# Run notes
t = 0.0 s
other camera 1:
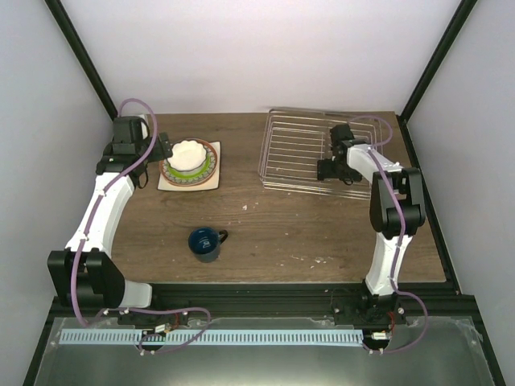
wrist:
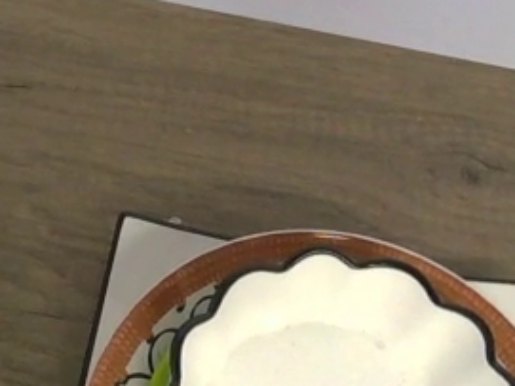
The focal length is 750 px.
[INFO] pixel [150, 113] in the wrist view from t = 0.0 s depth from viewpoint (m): 0.443
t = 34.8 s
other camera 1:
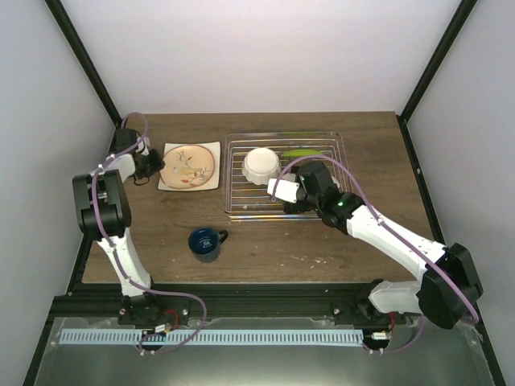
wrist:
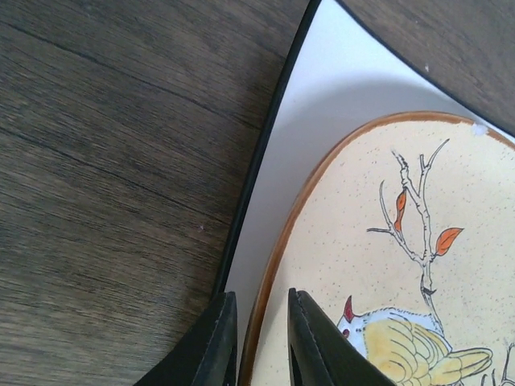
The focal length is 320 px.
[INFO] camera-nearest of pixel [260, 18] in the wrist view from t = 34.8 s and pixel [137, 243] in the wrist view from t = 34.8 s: pixel [137, 243] in the wrist view from t = 34.8 s
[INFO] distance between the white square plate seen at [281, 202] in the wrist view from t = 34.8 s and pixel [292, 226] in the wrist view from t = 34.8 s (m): 0.012
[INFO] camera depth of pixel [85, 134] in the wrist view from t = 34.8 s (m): 0.106
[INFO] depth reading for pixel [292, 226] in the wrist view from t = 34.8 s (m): 0.110
